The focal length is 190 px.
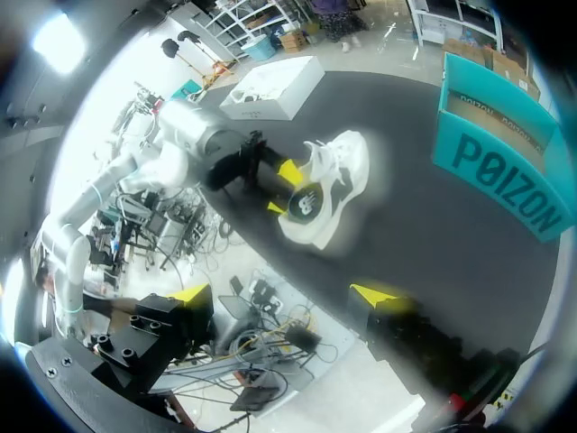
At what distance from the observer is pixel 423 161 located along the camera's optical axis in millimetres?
324

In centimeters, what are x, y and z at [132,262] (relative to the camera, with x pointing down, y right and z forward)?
(95.3, -324.2, 310.0)

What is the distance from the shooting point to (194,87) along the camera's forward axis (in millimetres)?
1423

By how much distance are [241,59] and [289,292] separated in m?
5.43

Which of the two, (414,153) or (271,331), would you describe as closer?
(414,153)

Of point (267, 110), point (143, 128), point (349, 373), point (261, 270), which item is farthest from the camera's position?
point (143, 128)

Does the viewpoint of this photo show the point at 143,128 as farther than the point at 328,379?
Yes

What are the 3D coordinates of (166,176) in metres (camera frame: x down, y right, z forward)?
(-0.092, -0.250, 0.351)

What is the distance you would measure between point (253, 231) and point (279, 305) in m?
0.75

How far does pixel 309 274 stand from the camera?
395 millimetres

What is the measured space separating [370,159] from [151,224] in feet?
6.91

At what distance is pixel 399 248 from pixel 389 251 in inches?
0.90

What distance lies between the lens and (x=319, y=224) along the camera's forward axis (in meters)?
0.34

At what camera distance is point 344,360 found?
0.80 meters

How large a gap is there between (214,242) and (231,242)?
23.9cm

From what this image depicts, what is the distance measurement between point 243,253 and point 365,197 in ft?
4.15

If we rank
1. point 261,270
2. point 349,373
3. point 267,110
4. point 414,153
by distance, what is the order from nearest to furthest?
point 414,153 → point 267,110 → point 349,373 → point 261,270

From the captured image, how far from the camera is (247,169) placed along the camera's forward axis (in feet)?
1.05

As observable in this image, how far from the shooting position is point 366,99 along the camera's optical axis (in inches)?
17.67

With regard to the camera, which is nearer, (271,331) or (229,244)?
(271,331)

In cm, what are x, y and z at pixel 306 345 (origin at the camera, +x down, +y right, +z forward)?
(71.6, 14.2, 90.4)

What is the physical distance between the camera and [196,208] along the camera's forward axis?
6.389ft

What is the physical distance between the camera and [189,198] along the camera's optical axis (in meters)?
2.08
